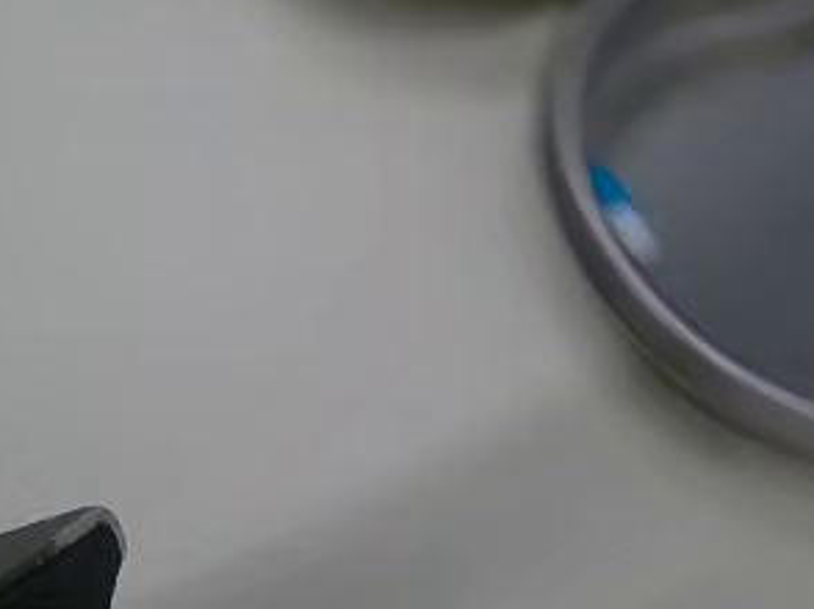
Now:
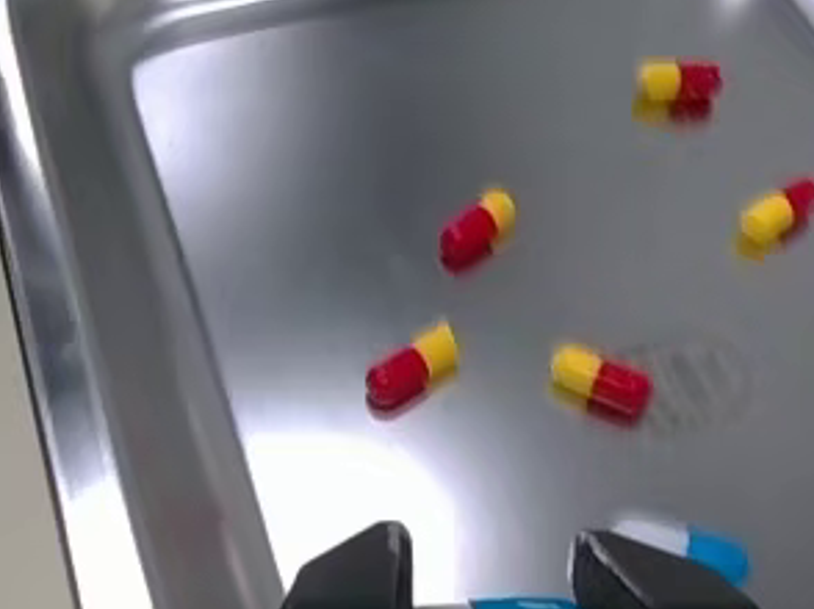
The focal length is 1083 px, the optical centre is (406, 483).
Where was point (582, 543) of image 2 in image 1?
on the gripper
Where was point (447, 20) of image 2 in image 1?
out of view
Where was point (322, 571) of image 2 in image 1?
on the gripper
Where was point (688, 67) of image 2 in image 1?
out of view
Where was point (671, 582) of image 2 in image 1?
on the gripper
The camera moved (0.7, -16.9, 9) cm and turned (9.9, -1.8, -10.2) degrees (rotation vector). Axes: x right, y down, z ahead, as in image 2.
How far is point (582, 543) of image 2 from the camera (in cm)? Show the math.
Match in image 1: it moves with the camera, so can't triangulate
Depth by eye ≈ 10.0 cm
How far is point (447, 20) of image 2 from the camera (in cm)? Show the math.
Match in image 1: out of view, so can't triangulate
Depth by eye ≈ 24.8 cm
